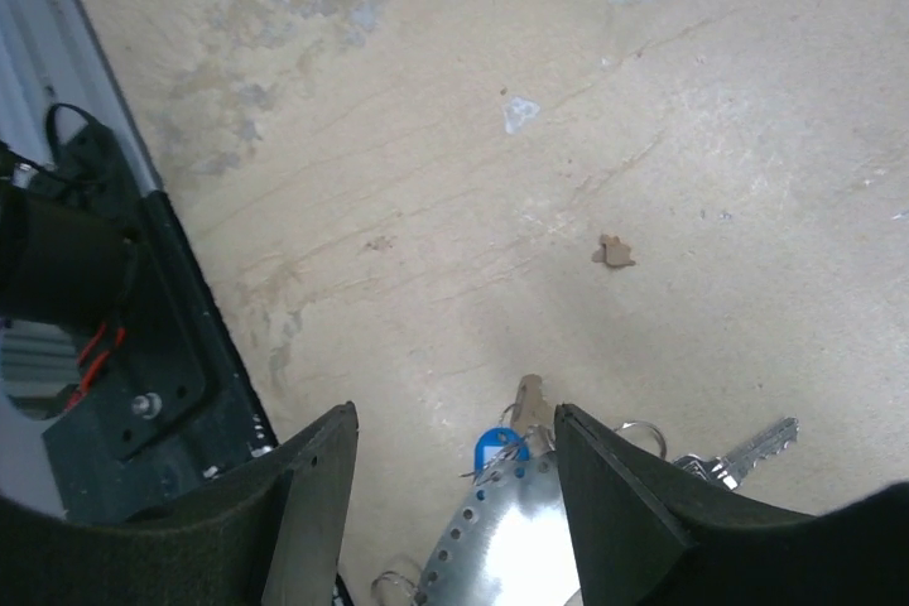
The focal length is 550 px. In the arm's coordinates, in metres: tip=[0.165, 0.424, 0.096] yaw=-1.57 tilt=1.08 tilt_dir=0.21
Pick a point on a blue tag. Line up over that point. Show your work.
Blue tag: at (499, 436)
Going straight down, the gripper lands at: (526, 455)
Offset right in the picture ≈ -0.010 m
Offset up in the picture ≈ 0.008 m
Picture right, in the arm's axes = (cos(yaw), sin(yaw)) = (cos(-1.57), sin(-1.57)) = (0.001, -1.000)
Picture up, in the arm's axes = (-sin(yaw), cos(yaw)) = (1.000, 0.001)
Move = offset right × picture right + offset up × picture up = -0.010 × (0.001, -1.000) + 0.008 × (1.000, 0.001) = (0.008, 0.010) m
Goal = tip + move = (0.165, 0.424) + (0.008, 0.010) = (0.173, 0.434) m
Length of the move = √(0.008² + 0.010²) = 0.013 m
Lined up before the move (within 0.02 m)? 0.013 < 0.02, so yes
